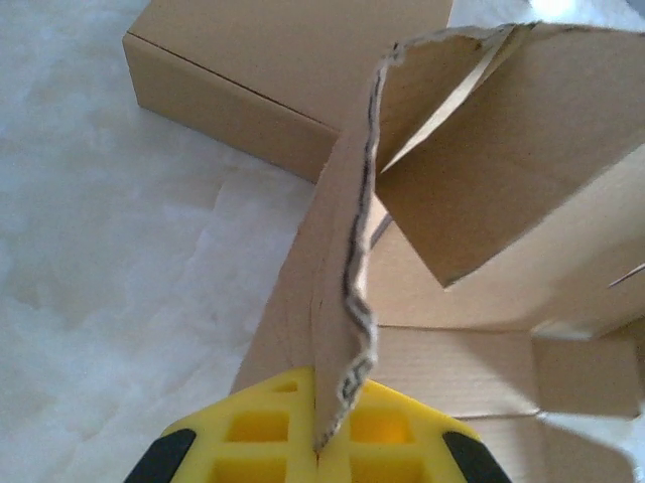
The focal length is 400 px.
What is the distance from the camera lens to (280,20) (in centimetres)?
21.4

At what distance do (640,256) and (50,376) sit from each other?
274 mm

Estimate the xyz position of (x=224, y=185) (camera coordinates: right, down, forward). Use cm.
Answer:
(-5.3, -3.4, 22.9)

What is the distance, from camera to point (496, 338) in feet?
0.776

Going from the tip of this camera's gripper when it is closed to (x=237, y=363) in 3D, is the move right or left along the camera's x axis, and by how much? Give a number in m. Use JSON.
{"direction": "left", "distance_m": 0.040}

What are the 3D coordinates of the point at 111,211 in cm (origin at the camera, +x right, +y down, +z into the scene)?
(-10.7, -1.7, 20.7)

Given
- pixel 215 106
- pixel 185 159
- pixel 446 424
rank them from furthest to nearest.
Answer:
pixel 185 159 → pixel 215 106 → pixel 446 424

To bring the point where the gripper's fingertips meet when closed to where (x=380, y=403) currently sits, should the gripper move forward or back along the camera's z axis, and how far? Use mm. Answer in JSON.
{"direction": "back", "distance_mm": 21}

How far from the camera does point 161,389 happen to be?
187 millimetres

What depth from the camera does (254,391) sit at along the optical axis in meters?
0.077

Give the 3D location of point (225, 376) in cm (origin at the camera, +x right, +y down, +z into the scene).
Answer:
(-4.5, 6.6, 19.6)

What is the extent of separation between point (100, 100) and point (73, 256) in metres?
0.094

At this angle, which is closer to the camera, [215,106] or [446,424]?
[446,424]

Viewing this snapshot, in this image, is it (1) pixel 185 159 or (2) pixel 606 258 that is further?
(1) pixel 185 159

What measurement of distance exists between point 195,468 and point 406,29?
0.841 feet

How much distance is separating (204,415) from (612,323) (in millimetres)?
260

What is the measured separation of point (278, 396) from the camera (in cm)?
7.5

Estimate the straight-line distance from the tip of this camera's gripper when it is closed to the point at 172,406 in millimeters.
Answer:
122

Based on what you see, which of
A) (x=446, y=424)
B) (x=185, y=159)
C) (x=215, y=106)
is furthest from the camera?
(x=185, y=159)

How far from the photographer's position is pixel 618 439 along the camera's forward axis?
227 millimetres

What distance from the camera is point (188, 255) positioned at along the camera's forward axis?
0.691 feet

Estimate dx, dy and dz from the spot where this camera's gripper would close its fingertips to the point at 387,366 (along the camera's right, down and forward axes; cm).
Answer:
(3.7, 3.0, 11.6)

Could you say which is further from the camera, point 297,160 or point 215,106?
point 297,160

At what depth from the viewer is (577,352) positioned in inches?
9.48

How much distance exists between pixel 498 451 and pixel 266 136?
21.5cm

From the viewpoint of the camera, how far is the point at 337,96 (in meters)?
0.208
